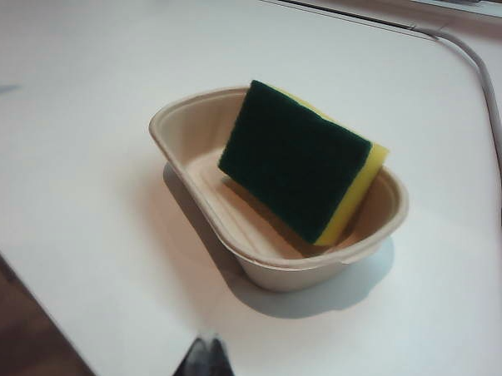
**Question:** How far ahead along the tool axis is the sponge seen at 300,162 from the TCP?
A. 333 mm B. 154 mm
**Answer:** B.

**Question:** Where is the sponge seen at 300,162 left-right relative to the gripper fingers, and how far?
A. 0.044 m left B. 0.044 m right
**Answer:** B.

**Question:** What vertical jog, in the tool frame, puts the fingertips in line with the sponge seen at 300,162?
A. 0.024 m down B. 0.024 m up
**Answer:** A.

